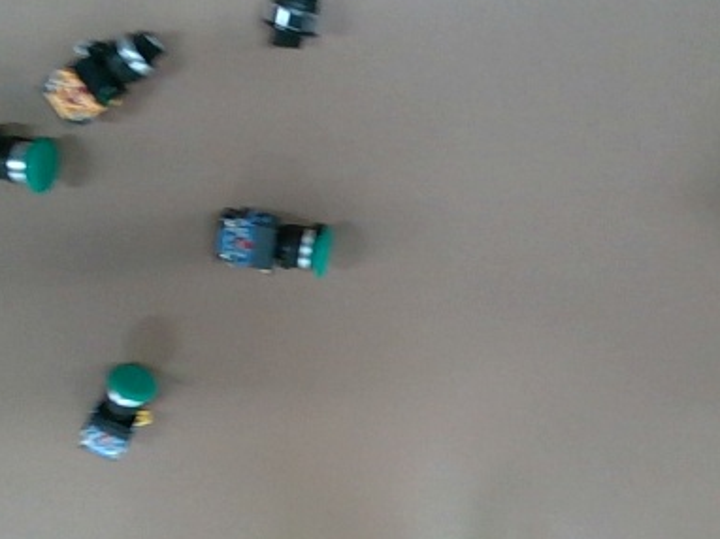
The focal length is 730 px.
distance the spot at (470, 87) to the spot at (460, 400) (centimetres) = 24.9
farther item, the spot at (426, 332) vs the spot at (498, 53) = spot at (426, 332)
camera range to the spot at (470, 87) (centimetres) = 49.4
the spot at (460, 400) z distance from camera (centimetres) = 59.3
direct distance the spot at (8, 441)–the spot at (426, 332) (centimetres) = 36.8
